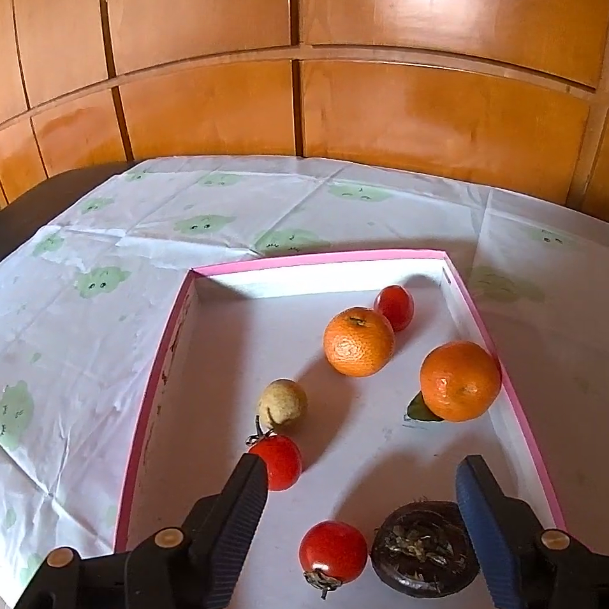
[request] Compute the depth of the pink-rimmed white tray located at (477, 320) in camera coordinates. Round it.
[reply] ~22 centimetres
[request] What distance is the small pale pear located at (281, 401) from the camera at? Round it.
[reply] ~19 centimetres
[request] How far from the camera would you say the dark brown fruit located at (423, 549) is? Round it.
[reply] ~14 centimetres
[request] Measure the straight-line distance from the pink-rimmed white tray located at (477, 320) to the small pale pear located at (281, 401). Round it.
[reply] ~12 centimetres
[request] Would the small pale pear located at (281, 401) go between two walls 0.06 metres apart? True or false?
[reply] true
